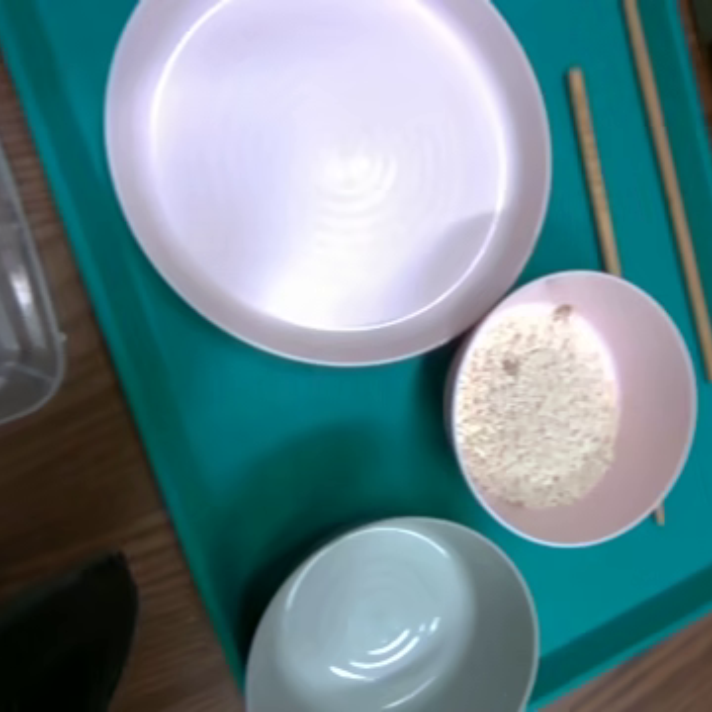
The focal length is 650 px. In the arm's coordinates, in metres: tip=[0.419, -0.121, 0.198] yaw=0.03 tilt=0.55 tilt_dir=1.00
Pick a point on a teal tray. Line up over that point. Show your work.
Teal tray: pixel (291, 457)
Spot straight below the gripper: (291, 429)
Offset right in the image ≈ 0.001 m
Offset up in the image ≈ -0.013 m
Image right, in the arm's axes = (cos(yaw), sin(yaw)) = (cos(0.03), sin(0.03)) = (1.000, 0.030)
Image up, in the arm's axes = (-sin(yaw), cos(yaw)) = (-0.030, 1.000)
Move = offset right × image right + offset up × image up = 0.001 × (1.000, 0.030) + (-0.013) × (-0.030, 1.000) = (0.001, -0.013) m
Goal = tip + move = (0.419, -0.121) + (0.001, -0.013) = (0.420, -0.134) m
Length of the move = √(0.001² + (-0.013)²) = 0.013 m
Lined up to begin with (within 0.02 m)? 0.013 < 0.02, so yes
